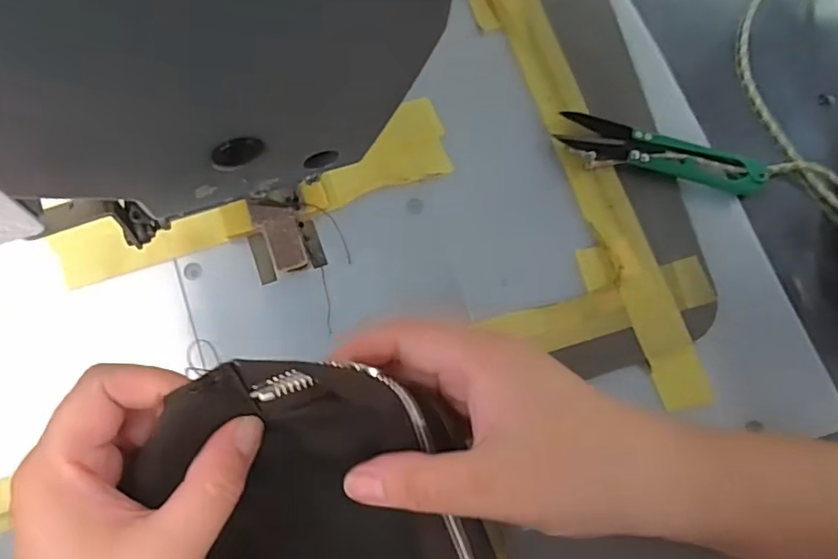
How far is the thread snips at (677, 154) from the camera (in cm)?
29.7
